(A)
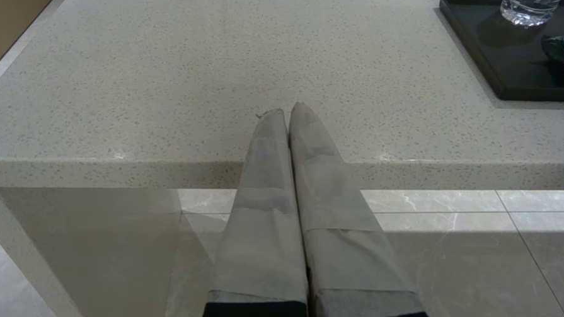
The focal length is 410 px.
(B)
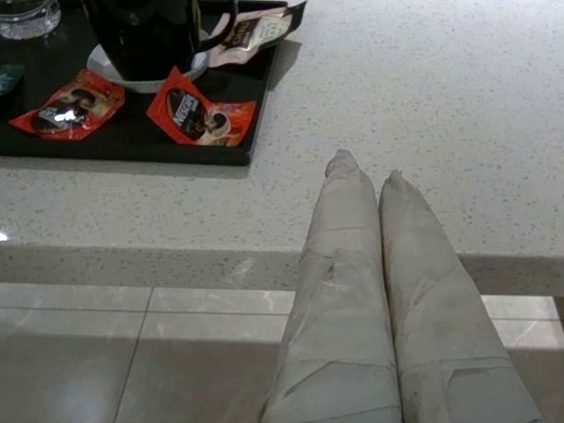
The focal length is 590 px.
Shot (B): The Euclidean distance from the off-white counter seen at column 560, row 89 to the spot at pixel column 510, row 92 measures 44 millimetres.
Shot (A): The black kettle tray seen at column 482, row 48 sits 534 millimetres from the camera.
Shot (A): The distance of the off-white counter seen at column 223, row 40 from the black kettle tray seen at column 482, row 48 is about 331 millimetres.
